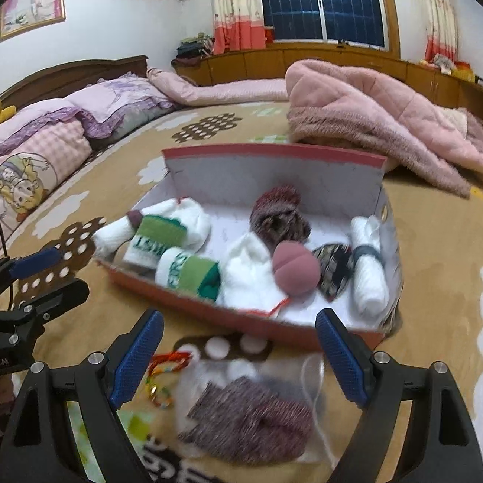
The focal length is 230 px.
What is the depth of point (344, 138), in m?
0.303
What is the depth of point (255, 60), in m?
1.586
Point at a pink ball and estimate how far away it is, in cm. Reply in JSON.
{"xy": [297, 270], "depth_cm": 17.5}
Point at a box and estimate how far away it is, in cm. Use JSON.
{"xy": [338, 185], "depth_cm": 22.2}
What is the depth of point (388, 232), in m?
0.174
